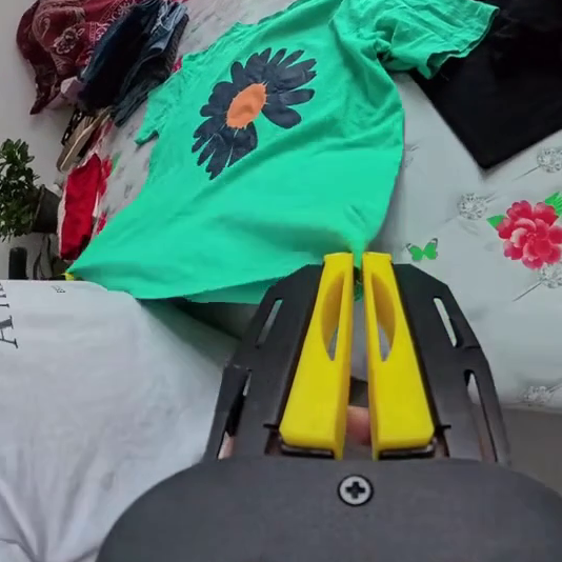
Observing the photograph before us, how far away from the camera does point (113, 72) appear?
2.876 feet

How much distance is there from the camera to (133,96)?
984mm

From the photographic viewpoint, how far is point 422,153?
36.2cm

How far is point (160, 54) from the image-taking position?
832mm

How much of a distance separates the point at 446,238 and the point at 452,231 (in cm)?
1.2

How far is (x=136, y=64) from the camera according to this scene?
2.830 feet

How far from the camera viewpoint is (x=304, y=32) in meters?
0.530

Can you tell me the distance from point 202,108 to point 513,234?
73.7 centimetres

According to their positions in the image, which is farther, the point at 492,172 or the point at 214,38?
the point at 214,38

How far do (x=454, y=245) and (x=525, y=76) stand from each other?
0.958ft

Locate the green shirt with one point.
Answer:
(278, 159)

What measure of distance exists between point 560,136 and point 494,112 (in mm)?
101

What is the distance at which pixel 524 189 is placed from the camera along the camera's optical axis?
277 mm

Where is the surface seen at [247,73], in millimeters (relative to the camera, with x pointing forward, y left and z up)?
(601, 100, 481)

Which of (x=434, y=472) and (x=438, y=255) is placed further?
(x=438, y=255)

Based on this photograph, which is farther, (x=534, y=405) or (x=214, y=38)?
(x=214, y=38)

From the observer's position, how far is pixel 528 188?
27.3 centimetres

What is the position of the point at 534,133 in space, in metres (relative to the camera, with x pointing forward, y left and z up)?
(0.265, -0.327, 0.199)
